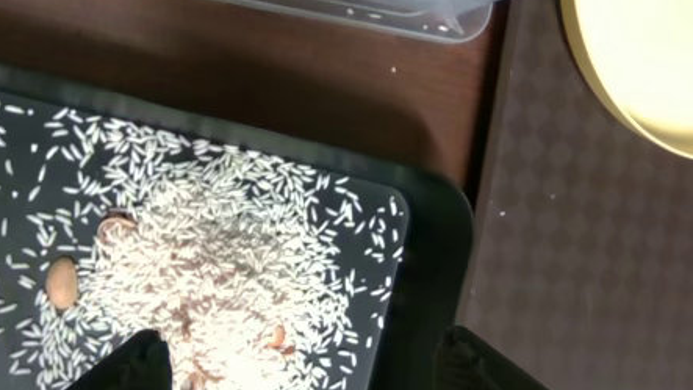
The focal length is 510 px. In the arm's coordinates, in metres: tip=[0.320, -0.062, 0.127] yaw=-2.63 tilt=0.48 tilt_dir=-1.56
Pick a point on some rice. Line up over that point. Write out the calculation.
Rice: at (218, 265)
Where the gripper would land: (222, 241)
Error right in the picture ≈ -0.001 m
Error up in the picture ≈ -0.010 m
Picture right, in the arm's axes = (cos(yaw), sin(yaw)) = (cos(-2.63), sin(-2.63)) = (-0.872, -0.490)
Picture up, in the arm's axes = (-sin(yaw), cos(yaw)) = (0.490, -0.872)
Move = error right * picture right + error up * picture up = -0.001 * (-0.872, -0.490) + (-0.010) * (0.490, -0.872) = (-0.004, 0.009) m
New position = tip + move = (0.320, -0.062) + (-0.004, 0.009) = (0.316, -0.053) m
Distance to move = sqrt((-0.004)^2 + 0.009^2) = 0.010 m
Lined up already (within 0.02 m)? 0.010 < 0.02, so yes
